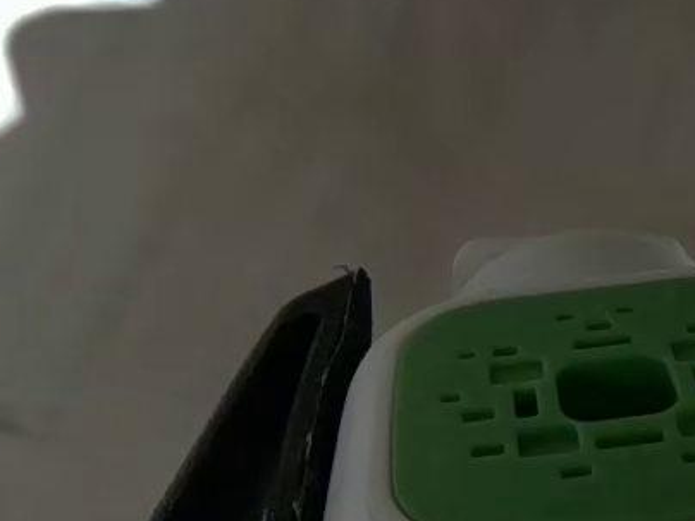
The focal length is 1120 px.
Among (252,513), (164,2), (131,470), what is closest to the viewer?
(252,513)

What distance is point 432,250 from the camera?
173mm

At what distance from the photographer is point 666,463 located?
7.7 centimetres

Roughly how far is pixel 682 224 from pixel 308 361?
84mm

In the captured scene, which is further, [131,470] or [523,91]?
[131,470]

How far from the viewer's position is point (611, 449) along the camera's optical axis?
7.9cm

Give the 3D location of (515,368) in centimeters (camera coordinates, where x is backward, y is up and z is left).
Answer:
(-8.9, -0.9, -1.4)

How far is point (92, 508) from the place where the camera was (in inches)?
7.84

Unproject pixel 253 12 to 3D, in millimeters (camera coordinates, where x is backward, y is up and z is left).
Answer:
(-155, 32, 12)

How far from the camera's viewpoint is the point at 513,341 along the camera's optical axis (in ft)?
0.300

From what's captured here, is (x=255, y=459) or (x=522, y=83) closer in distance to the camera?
(x=255, y=459)

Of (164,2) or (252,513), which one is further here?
(164,2)

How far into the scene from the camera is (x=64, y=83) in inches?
6.31

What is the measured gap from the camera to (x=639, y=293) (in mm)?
95

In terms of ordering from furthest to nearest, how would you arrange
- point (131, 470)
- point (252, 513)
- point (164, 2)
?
point (131, 470), point (164, 2), point (252, 513)

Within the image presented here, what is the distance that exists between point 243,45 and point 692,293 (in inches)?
3.26

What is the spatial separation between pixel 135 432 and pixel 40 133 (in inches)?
2.10

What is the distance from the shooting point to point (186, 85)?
160mm

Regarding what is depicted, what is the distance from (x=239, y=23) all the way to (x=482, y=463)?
0.092 meters

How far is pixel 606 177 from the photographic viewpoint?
0.550 ft

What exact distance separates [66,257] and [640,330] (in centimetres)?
10.6

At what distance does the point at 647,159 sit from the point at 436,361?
8.7 centimetres

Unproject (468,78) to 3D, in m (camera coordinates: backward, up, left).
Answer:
(-0.160, 0.025, -0.017)
